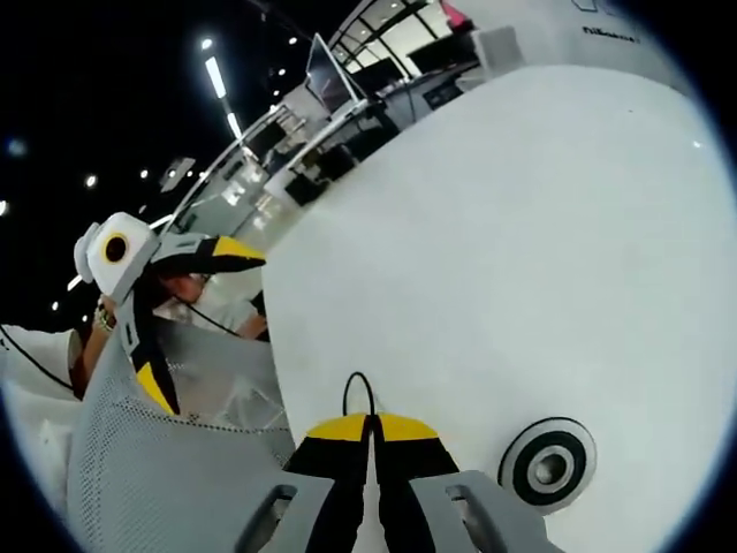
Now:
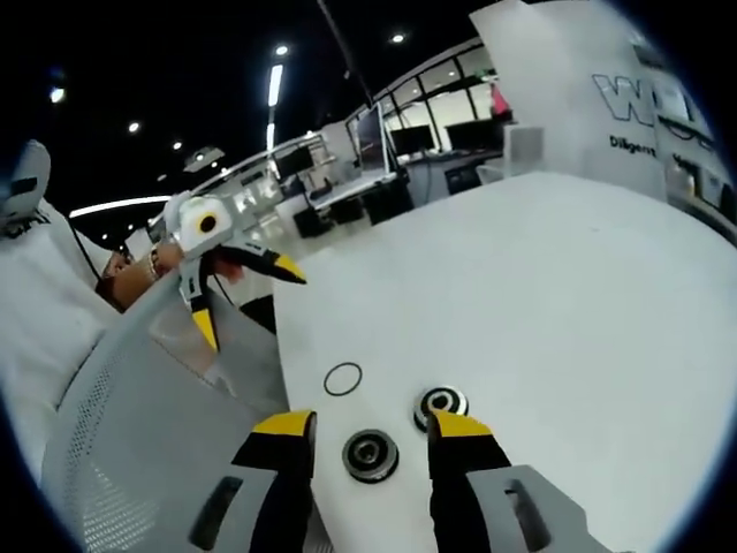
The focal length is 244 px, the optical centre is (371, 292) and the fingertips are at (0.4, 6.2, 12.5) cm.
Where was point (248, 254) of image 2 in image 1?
[180, 257]
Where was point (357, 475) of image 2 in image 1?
out of view
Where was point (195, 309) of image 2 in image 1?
[137, 366]
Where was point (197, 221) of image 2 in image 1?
[102, 253]
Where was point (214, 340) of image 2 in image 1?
[165, 398]
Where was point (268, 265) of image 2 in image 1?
[209, 259]
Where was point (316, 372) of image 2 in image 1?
[321, 388]
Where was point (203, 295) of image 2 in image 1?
[142, 343]
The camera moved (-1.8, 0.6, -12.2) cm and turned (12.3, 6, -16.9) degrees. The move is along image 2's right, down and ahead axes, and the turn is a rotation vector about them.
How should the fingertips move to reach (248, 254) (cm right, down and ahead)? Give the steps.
In image 1: (180, 257)
Lens distortion: too large to triangulate
Estimated depth ≈ 28.4 cm
Right of the camera ≈ -16.0 cm
Down from the camera ≈ -5.0 cm
Offset = (right, down, depth) − fingertips = (-16.0, -5.0, 28.4) − (0.4, 6.2, 12.5) = (-16.4, -11.2, 15.9) cm
Would closing now pinch that exact spot? no
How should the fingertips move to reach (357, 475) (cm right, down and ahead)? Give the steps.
In image 1: out of view, so can't triangulate
Estimated depth ≈ 14.1 cm
Right of the camera ≈ -1.0 cm
Down from the camera ≈ 13.3 cm
Offset = (right, down, depth) − fingertips = (-1.0, 13.3, 14.1) − (0.4, 6.2, 12.5) = (-1.4, 7.1, 1.6) cm
Would closing now pinch that exact spot? no
